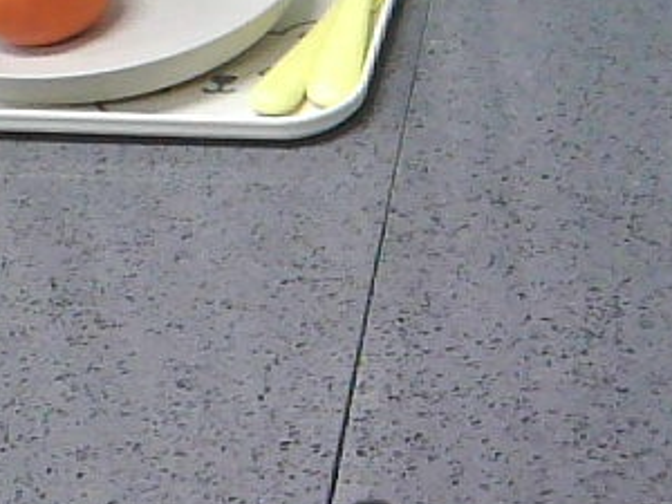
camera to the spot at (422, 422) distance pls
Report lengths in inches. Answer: 13.4 inches
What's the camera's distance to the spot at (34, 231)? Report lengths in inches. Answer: 17.2 inches
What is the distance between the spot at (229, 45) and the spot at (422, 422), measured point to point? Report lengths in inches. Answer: 9.0 inches
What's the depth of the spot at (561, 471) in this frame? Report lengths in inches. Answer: 12.6 inches
